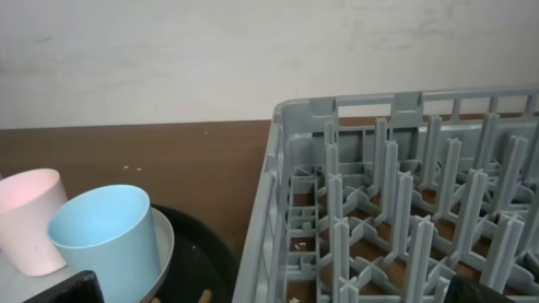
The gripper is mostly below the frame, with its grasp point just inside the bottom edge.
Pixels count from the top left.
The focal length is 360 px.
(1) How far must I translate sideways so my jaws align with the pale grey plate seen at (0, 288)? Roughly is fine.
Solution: Left 10 in.
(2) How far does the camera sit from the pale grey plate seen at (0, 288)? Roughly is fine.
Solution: 13 in.
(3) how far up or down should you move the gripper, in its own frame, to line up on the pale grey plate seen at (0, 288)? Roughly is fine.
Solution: Down 7 in.
